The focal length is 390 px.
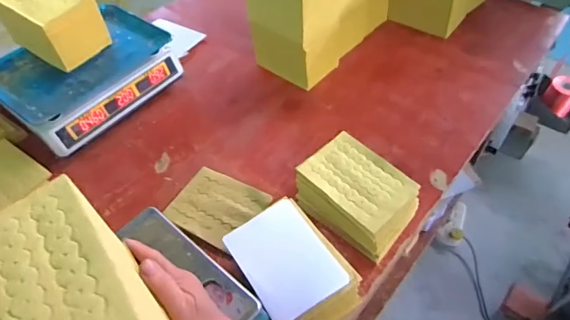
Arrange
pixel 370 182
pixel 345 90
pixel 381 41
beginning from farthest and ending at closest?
pixel 381 41 > pixel 345 90 > pixel 370 182

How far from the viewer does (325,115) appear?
0.805m

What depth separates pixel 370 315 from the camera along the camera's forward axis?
1.069m

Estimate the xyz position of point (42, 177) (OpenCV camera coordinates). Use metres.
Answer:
(-0.436, 0.032, 0.696)

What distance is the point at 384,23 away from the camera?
0.973m

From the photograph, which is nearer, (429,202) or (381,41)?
(429,202)

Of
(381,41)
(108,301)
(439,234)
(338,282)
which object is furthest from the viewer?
(439,234)

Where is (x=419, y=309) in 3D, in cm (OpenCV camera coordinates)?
(47.8, 52.9, 137.5)

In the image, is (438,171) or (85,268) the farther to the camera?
(438,171)

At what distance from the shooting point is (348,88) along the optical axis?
2.788 feet

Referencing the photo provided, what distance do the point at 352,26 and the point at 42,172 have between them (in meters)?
0.693

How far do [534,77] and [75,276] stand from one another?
175.5cm

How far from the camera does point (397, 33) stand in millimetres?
954

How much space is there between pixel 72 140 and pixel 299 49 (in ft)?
1.537

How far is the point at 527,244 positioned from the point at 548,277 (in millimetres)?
138

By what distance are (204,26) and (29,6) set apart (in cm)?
41.9

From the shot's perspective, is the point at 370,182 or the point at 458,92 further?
the point at 458,92

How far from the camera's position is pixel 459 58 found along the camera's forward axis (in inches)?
35.18

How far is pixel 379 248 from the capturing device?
22.91 inches

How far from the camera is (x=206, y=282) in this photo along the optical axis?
49.8 cm

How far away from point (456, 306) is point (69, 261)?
4.690 feet

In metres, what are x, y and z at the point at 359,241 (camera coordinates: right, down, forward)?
(0.113, 0.124, 0.590)

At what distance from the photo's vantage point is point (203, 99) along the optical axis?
84.2cm
